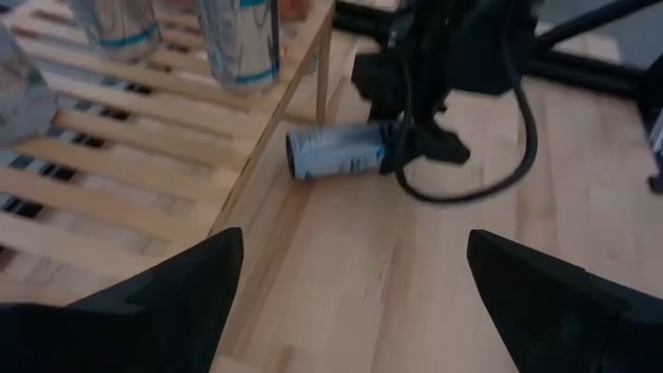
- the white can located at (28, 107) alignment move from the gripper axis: Left by 192 mm; up by 34 mm.
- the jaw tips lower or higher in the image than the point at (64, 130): Lower.
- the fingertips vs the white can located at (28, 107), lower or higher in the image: Lower.
